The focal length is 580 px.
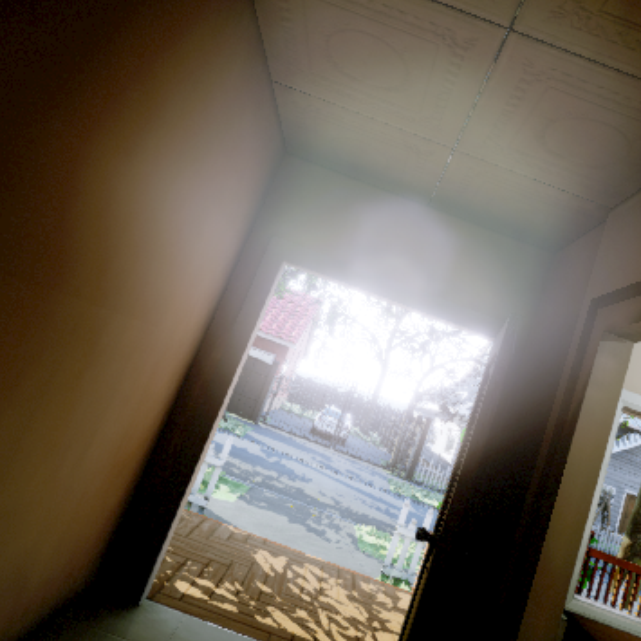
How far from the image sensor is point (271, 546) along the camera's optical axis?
544 centimetres

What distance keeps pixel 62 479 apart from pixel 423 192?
2431 millimetres

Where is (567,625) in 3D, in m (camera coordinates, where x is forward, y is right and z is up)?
(3.09, 1.33, -1.63)

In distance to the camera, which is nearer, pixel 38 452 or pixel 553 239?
pixel 38 452

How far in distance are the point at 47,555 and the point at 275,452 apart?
17.2 m

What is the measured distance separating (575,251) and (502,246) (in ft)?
1.75

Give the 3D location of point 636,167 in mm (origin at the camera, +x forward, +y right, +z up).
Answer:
(2314, 1372, 665)

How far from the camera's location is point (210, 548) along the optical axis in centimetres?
485

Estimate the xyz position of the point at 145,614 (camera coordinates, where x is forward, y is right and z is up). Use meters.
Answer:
(3.42, -0.92, -1.58)

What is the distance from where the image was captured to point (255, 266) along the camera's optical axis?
3720 mm

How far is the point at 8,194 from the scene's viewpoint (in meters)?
1.44

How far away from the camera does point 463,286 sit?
12.0 ft

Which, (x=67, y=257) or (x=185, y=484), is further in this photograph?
(x=185, y=484)

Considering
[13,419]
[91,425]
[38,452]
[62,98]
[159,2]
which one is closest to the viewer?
[62,98]

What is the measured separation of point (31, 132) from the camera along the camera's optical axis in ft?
4.68

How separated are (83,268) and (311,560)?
424 centimetres

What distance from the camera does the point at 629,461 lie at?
30.1 meters

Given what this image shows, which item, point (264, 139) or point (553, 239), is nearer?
point (264, 139)

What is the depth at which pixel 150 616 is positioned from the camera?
3.42 metres

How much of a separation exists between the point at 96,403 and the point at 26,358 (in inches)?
26.7

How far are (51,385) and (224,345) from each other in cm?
165

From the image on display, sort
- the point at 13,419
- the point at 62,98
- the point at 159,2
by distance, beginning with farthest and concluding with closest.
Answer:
the point at 13,419, the point at 159,2, the point at 62,98

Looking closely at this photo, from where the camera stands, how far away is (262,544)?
17.7ft
